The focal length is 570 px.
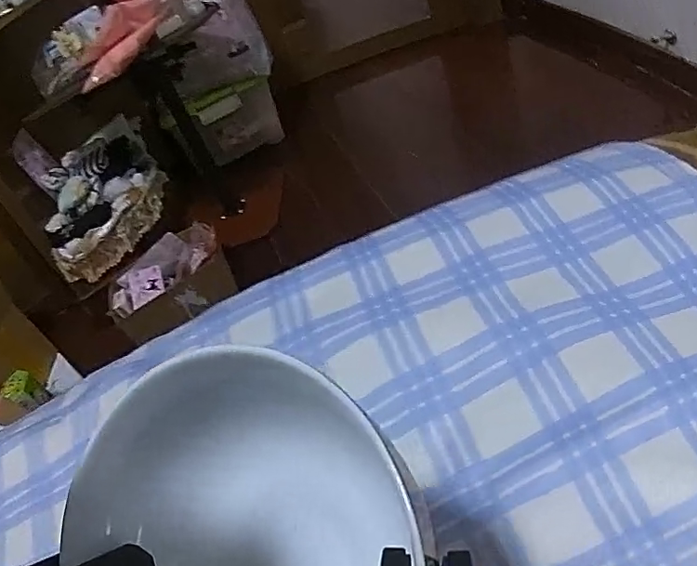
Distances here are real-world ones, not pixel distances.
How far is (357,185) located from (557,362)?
1082 mm

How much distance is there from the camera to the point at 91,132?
1348 millimetres

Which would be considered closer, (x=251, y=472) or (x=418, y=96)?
(x=251, y=472)

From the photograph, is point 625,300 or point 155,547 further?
point 625,300

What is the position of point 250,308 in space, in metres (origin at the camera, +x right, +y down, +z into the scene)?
(-0.059, 0.014, 0.344)

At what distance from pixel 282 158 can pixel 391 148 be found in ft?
0.98

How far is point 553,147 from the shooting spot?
121.7cm

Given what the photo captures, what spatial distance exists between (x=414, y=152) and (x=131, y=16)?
0.71 m

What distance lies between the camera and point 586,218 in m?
0.30

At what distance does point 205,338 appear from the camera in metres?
0.34

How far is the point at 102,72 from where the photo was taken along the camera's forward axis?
35.55 inches

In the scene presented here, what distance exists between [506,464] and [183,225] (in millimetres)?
1150

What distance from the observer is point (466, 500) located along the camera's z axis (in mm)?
215

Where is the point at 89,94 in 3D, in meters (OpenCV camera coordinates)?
(-0.558, -0.432, 1.108)

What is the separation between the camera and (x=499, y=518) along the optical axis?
20.4cm

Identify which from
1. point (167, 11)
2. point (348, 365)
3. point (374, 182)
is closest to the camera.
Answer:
point (348, 365)

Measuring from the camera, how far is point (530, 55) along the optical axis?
162.6cm

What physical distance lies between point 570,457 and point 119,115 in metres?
1.43

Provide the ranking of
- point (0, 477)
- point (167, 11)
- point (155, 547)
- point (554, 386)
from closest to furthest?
point (155, 547) → point (554, 386) → point (0, 477) → point (167, 11)

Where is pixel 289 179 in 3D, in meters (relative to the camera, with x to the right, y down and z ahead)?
(-0.147, -0.257, 1.395)

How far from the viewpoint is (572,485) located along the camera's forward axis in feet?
0.66

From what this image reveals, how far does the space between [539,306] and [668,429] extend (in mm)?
91

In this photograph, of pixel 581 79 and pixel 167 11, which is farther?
pixel 581 79
